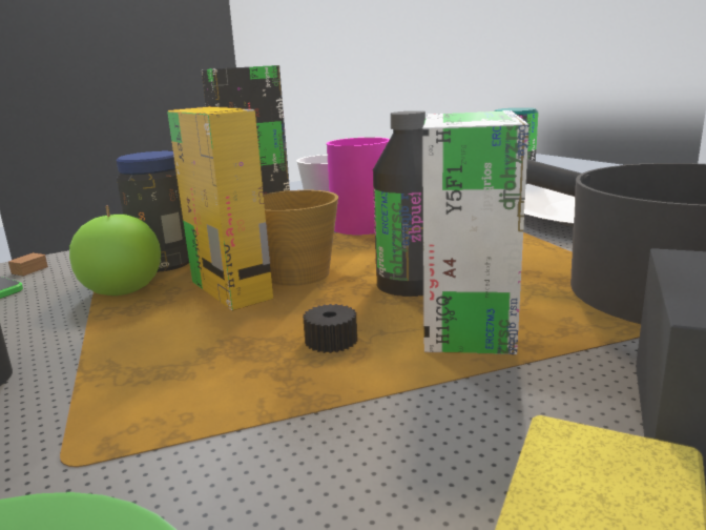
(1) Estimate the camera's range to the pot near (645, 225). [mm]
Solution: 421 mm.
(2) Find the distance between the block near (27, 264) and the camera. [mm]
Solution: 626 mm.
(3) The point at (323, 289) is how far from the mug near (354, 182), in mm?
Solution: 193 mm.
